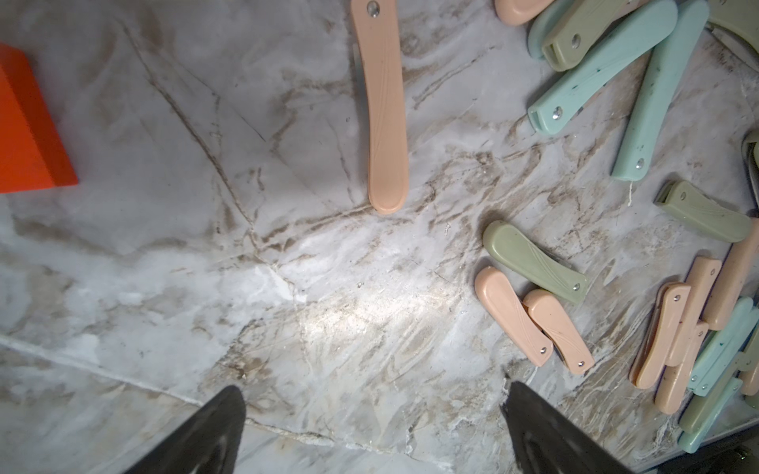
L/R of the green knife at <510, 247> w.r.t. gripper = right
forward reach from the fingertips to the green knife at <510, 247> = 9.0 cm
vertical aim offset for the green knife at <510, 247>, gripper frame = 0.9 cm up
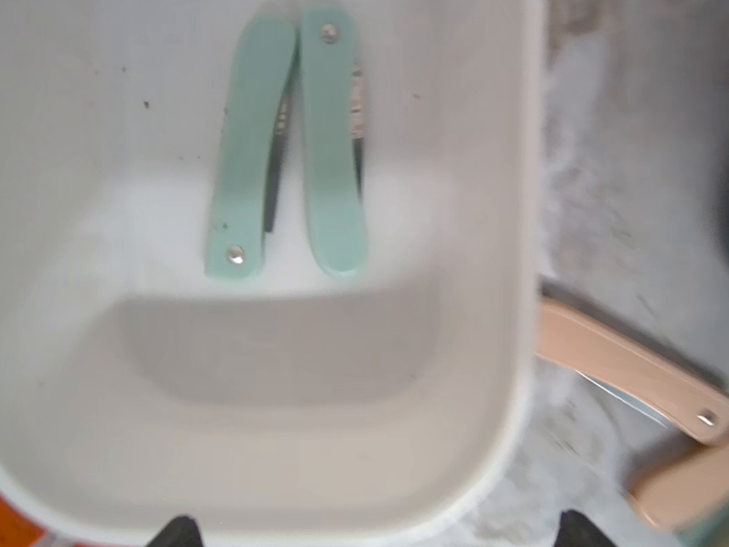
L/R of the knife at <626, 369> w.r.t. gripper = right
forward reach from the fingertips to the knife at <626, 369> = 8.4 cm
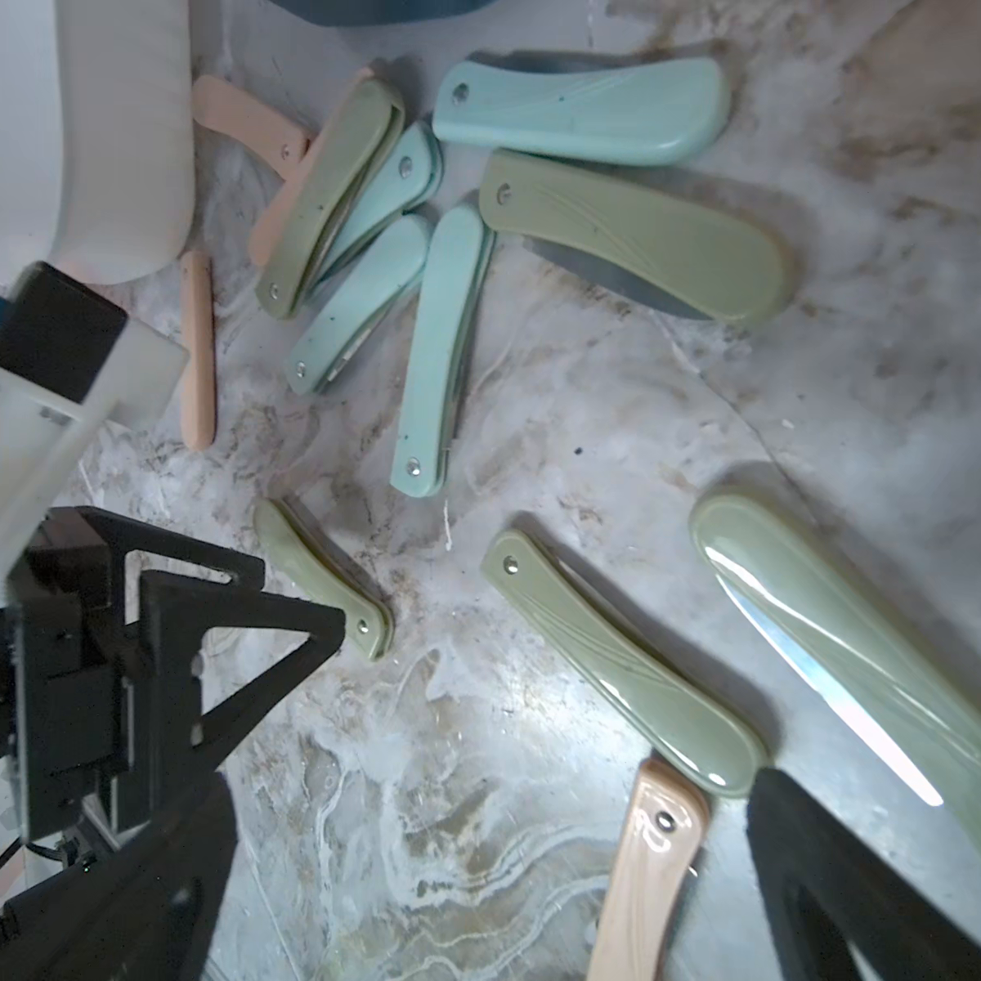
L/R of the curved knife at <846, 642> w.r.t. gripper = right
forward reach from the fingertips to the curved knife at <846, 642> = 3.5 cm
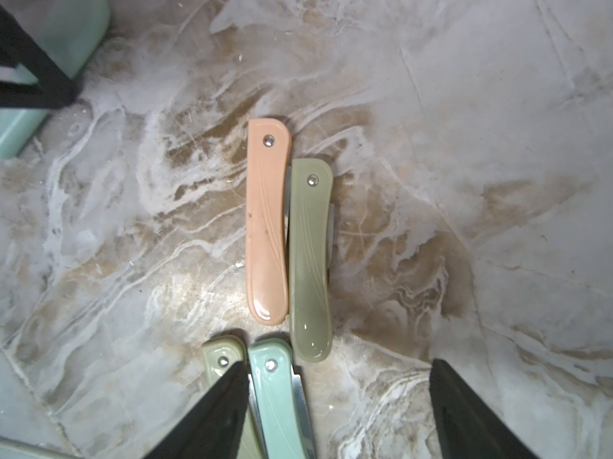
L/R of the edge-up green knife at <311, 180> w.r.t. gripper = left
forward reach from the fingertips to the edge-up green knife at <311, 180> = 6.6 cm
